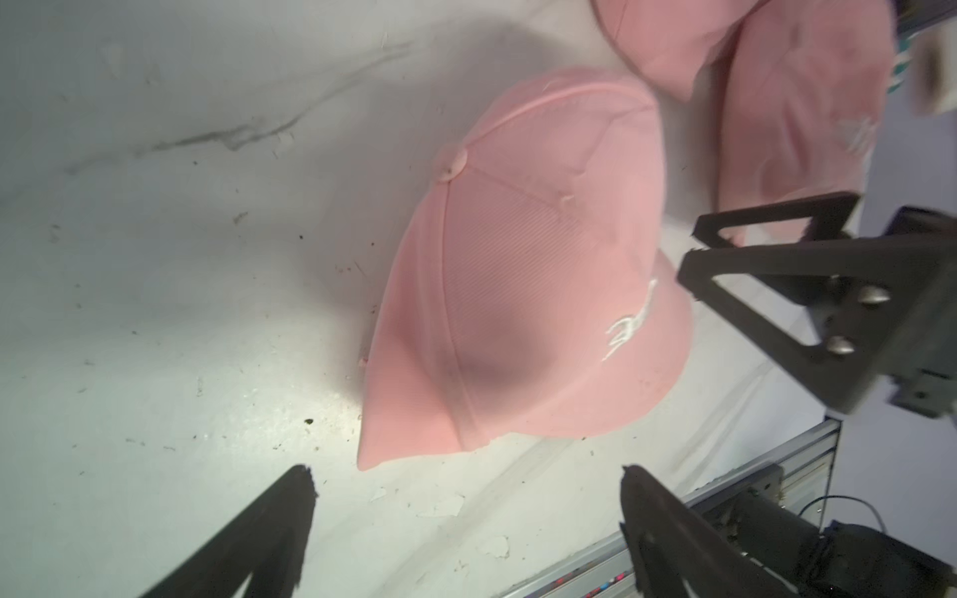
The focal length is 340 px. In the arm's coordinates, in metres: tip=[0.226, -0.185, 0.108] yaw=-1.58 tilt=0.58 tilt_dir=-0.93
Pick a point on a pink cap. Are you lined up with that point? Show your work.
Pink cap: at (533, 329)
Spot straight below the gripper: (425, 422)
Offset right in the picture ≈ 0.032 m
Offset up in the picture ≈ 0.036 m
Picture right, in the arm's axes = (cos(yaw), sin(yaw)) = (cos(-1.58), sin(-1.58)) = (-0.009, -1.000)
Picture up, in the arm's axes = (-sin(yaw), cos(yaw)) = (1.000, -0.009)
Move = offset right × picture right + offset up × picture up = 0.032 × (-0.009, -1.000) + 0.036 × (1.000, -0.009) = (0.036, -0.032) m
Goal = tip + move = (0.226, -0.185) + (0.036, -0.032) = (0.262, -0.217) m
Distance to move = √(0.036² + (-0.032)²) = 0.048 m
Lined up (within 0.02 m)? 0.048 ≥ 0.02, so no
